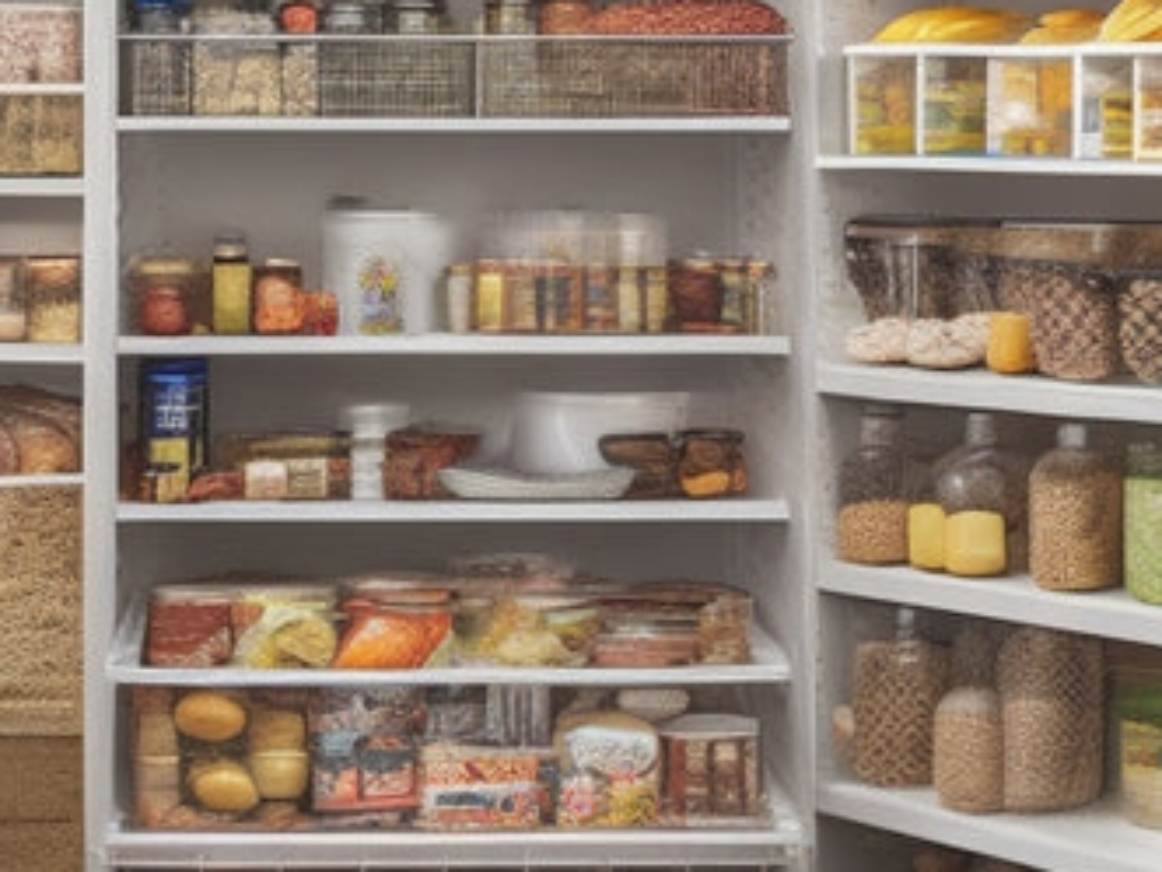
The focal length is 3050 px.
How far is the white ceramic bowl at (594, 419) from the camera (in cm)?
464.5
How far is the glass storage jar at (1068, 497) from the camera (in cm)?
425.4
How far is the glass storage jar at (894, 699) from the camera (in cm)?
450.4
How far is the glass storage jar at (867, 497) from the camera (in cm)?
451.2
